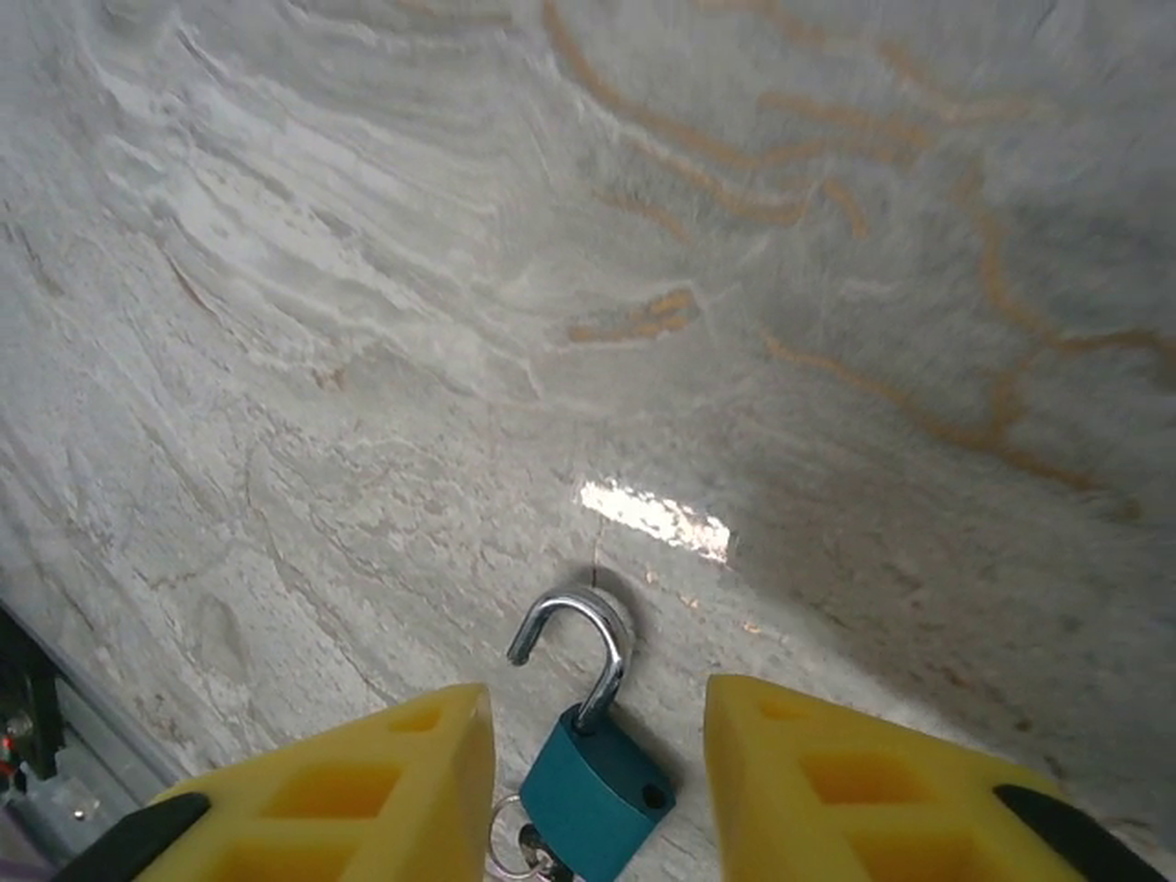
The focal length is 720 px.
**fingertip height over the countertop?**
1 in.

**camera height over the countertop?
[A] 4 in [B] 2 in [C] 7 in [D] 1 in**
A

